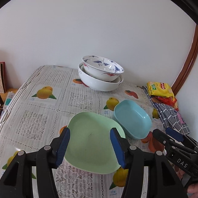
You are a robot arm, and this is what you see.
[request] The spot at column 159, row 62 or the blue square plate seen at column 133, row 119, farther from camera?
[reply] the spot at column 159, row 62
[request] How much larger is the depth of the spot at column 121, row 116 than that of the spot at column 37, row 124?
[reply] 11.2 cm
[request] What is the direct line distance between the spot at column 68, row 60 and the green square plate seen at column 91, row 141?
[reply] 41.0 cm
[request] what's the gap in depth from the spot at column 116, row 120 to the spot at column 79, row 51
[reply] 16.3 cm
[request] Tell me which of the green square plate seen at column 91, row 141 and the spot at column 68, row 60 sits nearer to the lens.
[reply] the green square plate seen at column 91, row 141
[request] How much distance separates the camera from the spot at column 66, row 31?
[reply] 35.0 cm
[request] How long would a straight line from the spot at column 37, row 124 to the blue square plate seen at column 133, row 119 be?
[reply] 30.9 cm
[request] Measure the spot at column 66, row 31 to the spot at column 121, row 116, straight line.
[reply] 45.0 cm
